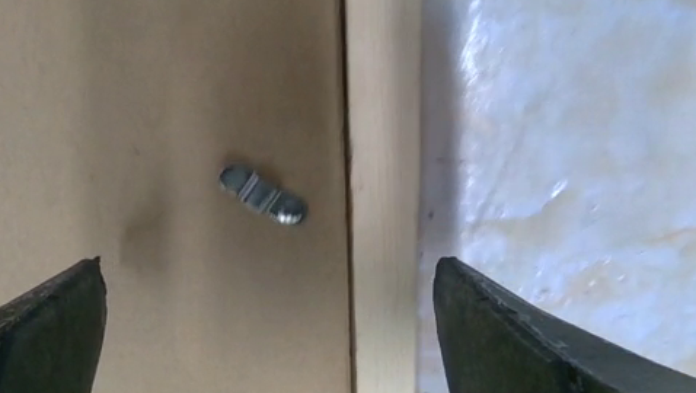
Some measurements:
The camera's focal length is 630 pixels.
Prompt: Depth estimate for point (575, 216), please. Report lengths in cm. Format: JSON
Response: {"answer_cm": 16.6}

Prompt: Find the distance between point (210, 3) and the camera. Report lengths in cm. Format: JSON
Response: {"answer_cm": 14.2}

Prompt: How far does the camera sit from point (92, 156) in cm? Format: JSON
Response: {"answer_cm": 15.4}

Prompt: Camera-to-point (303, 245) range in cm? Format: JSON
Response: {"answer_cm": 16.6}

Prompt: Does point (685, 335) or point (578, 25) sit farther from the camera? Format: JSON
Response: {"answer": "point (685, 335)"}

Prompt: What's the depth to point (412, 377) in cm? Format: JSON
Response: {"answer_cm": 17.9}

